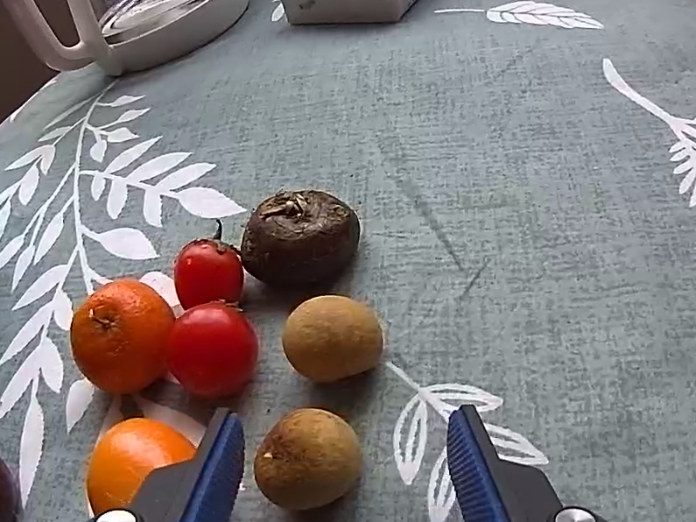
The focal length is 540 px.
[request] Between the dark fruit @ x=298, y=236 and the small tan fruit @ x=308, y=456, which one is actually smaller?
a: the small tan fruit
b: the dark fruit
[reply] a
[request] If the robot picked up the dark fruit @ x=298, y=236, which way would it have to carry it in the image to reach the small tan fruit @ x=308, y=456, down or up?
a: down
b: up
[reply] a
